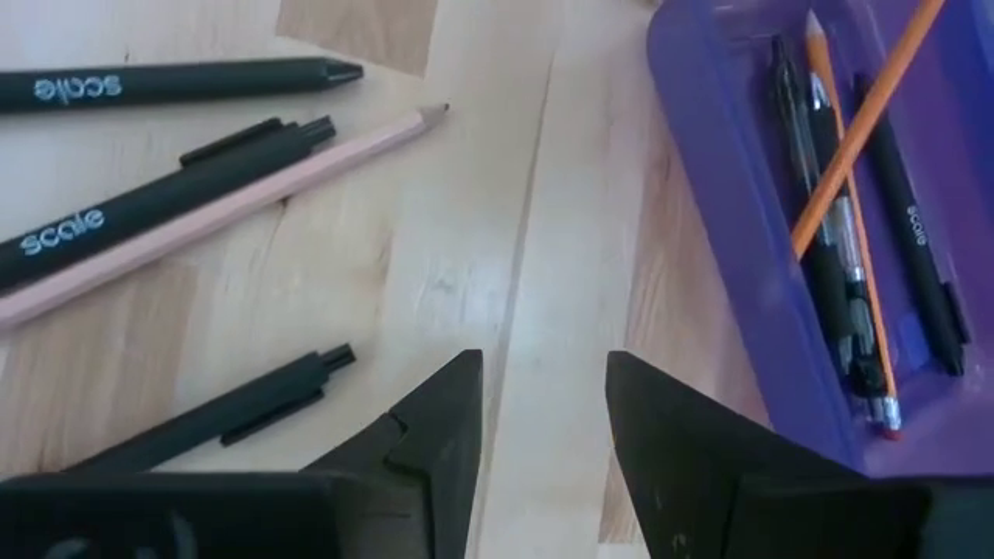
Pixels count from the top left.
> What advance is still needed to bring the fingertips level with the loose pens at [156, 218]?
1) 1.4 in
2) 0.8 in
1
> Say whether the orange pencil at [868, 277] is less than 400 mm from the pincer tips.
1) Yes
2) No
1
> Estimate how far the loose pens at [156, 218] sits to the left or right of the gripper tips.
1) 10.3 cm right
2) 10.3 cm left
2
